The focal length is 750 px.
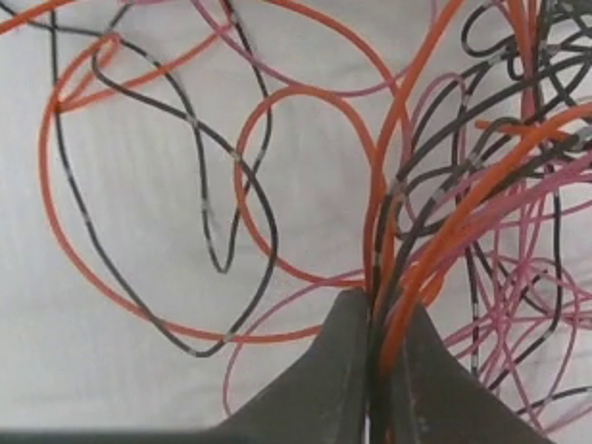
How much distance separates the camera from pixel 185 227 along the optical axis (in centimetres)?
23.7

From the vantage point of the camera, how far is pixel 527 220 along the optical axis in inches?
8.40

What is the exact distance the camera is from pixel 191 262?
0.782 feet

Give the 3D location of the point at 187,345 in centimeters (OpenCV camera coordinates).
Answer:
(-3.4, 3.9, 24.3)

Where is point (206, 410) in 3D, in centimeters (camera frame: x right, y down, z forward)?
(-2.8, 6.1, 24.6)

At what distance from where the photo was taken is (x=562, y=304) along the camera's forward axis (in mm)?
218

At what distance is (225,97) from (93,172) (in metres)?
0.05

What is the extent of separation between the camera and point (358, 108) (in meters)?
0.22

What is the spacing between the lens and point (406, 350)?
10.9cm

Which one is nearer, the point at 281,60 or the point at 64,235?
the point at 281,60

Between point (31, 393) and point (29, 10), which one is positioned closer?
point (29, 10)

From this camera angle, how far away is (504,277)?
219 mm

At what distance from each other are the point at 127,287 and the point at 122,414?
4.3 cm

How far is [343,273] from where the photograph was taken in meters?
0.23

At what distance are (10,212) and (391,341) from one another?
0.553 feet

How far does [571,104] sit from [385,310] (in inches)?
4.18

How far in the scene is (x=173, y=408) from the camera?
0.25 m

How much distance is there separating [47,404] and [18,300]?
1.41 inches

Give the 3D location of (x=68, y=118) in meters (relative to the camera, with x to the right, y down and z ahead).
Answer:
(-0.069, -0.032, 0.238)

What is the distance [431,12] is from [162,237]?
0.11 m
